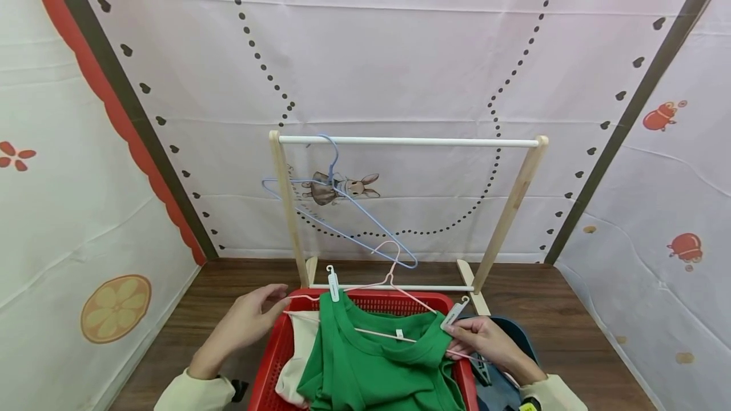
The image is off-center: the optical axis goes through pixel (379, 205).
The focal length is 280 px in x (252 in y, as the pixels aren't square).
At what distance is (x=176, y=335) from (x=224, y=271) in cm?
19.9

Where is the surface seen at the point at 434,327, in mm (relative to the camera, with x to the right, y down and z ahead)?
(96, 239, 489)

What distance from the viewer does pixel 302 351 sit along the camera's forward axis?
50.1cm

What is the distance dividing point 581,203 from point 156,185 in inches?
37.56

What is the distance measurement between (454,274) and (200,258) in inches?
27.13

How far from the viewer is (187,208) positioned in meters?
0.664

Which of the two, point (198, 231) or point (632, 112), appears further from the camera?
point (198, 231)

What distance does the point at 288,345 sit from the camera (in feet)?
1.693

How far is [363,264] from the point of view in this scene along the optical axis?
784 mm

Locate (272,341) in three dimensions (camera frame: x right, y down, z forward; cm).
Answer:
(-19.2, 27.1, 49.9)

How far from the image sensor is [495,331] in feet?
1.512

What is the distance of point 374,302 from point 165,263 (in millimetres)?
476

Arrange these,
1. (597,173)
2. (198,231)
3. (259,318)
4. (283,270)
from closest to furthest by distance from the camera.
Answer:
1. (259,318)
2. (597,173)
3. (198,231)
4. (283,270)

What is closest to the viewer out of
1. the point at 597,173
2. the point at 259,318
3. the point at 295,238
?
the point at 259,318

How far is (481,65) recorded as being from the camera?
0.499 metres

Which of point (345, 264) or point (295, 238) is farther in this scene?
point (345, 264)

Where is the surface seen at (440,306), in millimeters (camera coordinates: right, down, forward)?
(123, 227, 564)

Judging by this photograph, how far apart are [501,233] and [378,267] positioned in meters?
0.361

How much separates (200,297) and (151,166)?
353 millimetres

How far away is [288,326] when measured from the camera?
1.723 ft

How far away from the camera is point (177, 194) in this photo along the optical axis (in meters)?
0.639

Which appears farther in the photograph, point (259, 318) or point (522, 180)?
point (522, 180)

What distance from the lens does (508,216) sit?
543mm
